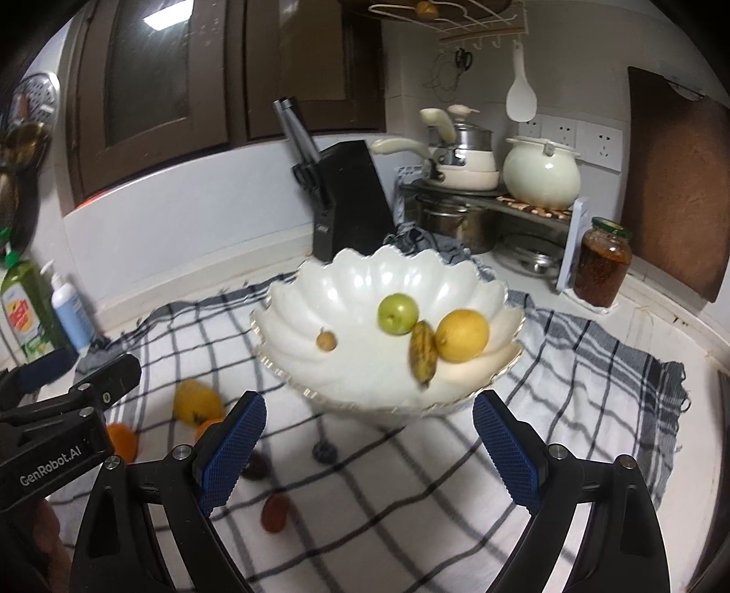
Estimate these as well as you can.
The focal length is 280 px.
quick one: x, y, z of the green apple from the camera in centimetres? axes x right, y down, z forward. (3.1, -0.1, 31.3)
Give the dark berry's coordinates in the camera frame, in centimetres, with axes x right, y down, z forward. (-3.5, 11.2, 20.7)
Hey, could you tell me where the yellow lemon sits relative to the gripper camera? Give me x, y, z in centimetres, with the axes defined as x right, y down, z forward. (9.0, 2.1, 26.4)
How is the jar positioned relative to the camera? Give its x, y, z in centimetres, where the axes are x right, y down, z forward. (37.7, -8.4, 33.5)
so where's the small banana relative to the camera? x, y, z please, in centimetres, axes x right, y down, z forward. (5.1, 3.6, 26.7)
